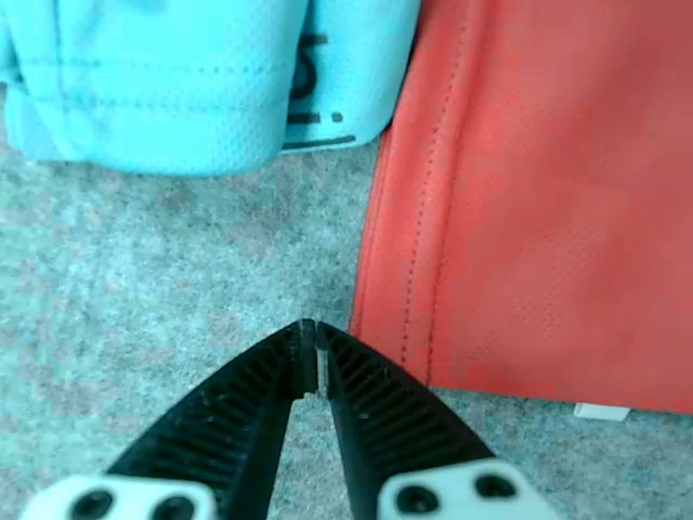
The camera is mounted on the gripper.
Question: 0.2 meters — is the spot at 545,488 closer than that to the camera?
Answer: Yes

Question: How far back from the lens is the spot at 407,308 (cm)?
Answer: 12.4 centimeters

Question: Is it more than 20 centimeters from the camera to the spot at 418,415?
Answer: No

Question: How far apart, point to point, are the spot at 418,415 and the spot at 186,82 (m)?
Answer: 0.073 meters

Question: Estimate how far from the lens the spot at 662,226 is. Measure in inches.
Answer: 4.9 inches

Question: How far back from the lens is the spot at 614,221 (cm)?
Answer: 12.4 centimeters

